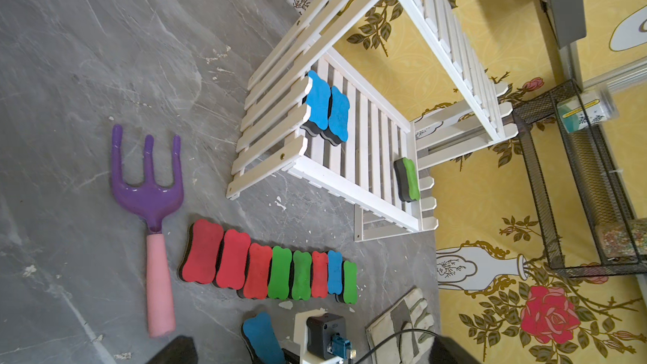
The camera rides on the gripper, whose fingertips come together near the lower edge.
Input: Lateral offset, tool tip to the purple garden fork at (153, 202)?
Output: 18.1 cm left or so.
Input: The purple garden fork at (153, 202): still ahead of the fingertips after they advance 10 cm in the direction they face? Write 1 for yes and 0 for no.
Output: 1
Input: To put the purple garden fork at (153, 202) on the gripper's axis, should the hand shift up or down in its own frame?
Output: The gripper should go down.
